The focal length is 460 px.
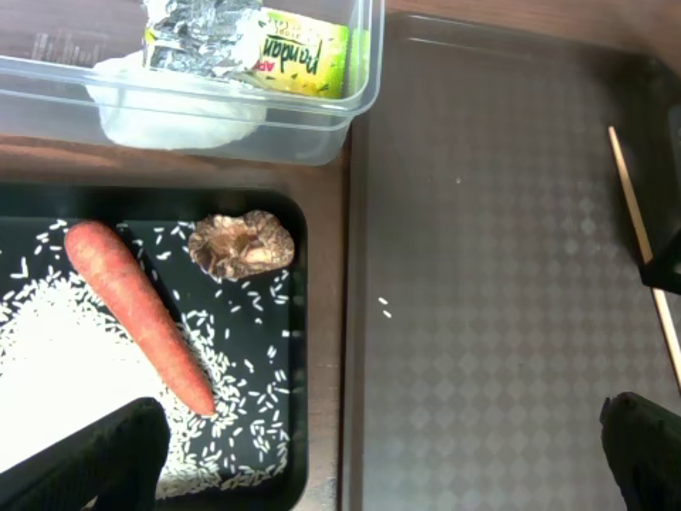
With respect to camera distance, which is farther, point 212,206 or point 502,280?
point 502,280

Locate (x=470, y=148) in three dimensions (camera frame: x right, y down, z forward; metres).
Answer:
(0.102, -0.084, 0.352)

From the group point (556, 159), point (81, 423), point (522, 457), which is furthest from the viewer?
point (556, 159)

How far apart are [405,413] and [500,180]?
18.8 centimetres

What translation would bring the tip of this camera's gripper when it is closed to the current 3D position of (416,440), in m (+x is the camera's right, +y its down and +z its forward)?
(0.042, 0.088, 0.205)

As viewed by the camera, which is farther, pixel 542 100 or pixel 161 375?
pixel 542 100

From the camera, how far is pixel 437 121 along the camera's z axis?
1.161ft

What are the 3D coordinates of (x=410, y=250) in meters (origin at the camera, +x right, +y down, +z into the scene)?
(0.051, -0.004, 0.328)

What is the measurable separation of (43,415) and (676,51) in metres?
0.58

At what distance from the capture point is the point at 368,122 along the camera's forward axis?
1.129ft

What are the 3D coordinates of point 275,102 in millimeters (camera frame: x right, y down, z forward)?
(-33, -79, 243)

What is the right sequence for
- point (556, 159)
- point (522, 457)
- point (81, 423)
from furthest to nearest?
point (556, 159) > point (522, 457) > point (81, 423)

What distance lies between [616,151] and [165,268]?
36.3 cm

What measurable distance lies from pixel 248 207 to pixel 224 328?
0.08 m

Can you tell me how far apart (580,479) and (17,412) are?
1.175 ft

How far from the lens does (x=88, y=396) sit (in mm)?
284

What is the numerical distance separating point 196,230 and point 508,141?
0.24 metres

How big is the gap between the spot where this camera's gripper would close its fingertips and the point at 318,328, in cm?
21.6

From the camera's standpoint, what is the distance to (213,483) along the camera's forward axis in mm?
281

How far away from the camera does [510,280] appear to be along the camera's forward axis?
1.090 feet

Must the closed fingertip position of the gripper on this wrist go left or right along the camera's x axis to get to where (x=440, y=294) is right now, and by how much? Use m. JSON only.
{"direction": "right", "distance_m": 0.063}

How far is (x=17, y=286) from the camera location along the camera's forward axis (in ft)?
0.96

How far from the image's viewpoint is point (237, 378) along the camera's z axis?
0.971 ft

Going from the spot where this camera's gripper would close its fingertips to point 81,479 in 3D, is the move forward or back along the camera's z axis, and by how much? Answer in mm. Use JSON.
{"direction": "back", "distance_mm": 21}

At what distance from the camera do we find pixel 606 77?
0.38m

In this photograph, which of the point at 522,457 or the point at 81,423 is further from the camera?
the point at 522,457

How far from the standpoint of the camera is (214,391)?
29.3cm
